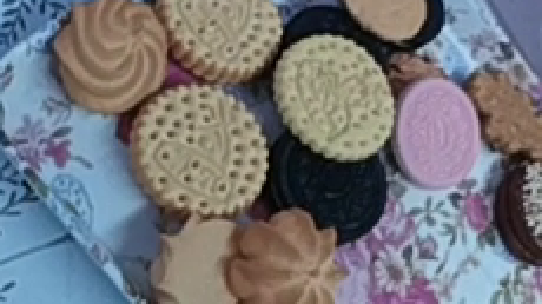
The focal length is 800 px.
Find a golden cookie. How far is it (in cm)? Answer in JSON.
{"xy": [333, 93], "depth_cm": 27.8}
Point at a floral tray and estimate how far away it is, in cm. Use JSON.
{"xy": [432, 300], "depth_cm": 29.6}
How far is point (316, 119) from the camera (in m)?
0.27
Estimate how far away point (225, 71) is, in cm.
27.8
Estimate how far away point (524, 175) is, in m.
0.31
